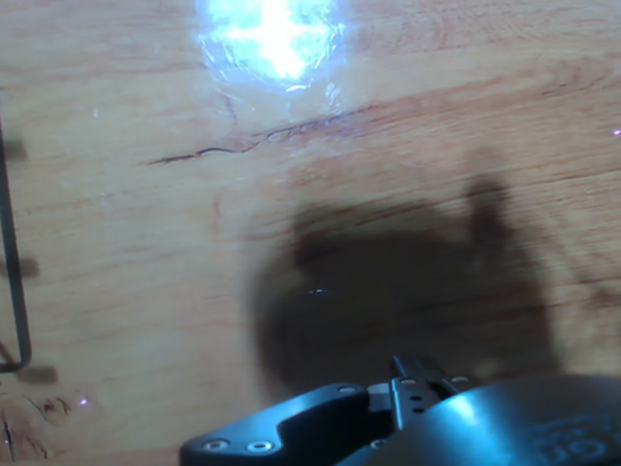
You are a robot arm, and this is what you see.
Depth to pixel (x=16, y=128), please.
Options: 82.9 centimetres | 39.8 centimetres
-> 39.8 centimetres
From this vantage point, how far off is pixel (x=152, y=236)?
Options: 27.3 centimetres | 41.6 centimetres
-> 41.6 centimetres
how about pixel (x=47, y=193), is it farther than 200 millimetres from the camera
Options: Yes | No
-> Yes
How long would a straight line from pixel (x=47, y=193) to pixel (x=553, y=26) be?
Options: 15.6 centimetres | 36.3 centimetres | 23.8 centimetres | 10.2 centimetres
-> 36.3 centimetres
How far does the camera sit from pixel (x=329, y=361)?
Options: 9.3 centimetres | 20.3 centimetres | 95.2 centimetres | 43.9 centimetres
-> 43.9 centimetres
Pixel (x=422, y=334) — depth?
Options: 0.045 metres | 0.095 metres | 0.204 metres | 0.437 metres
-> 0.437 metres
